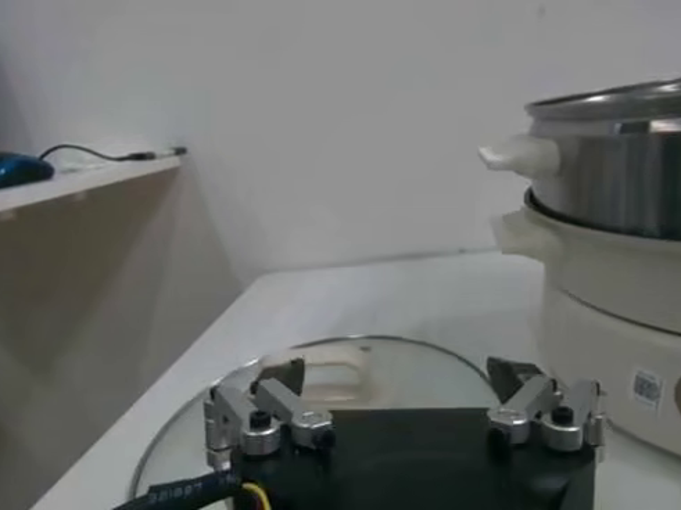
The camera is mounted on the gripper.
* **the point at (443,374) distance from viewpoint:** 395mm
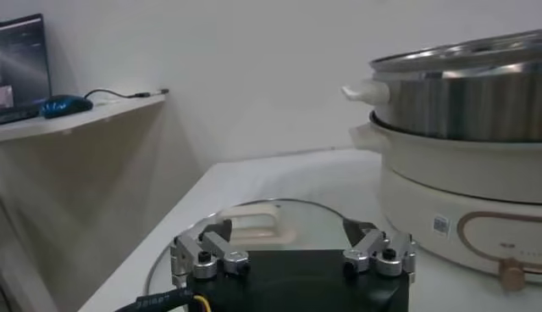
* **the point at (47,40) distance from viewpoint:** 750mm
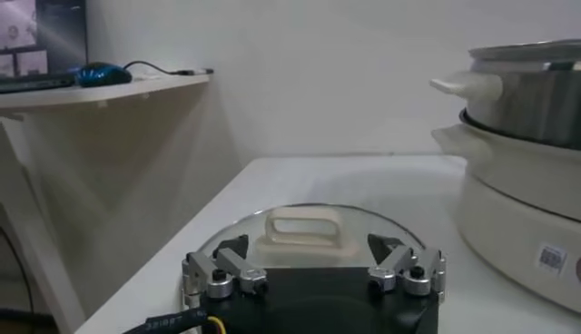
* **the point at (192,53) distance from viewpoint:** 707mm
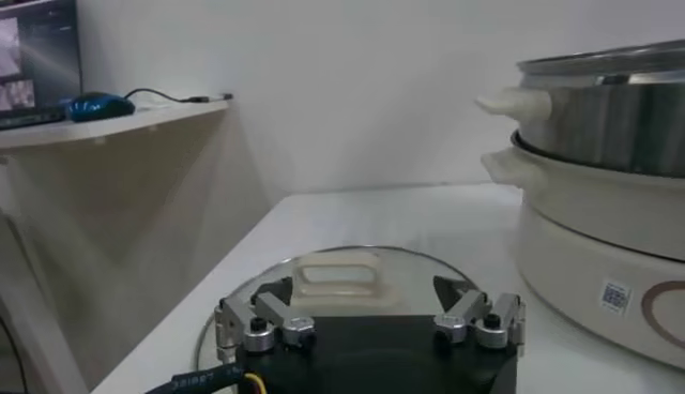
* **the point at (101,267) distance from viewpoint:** 924mm
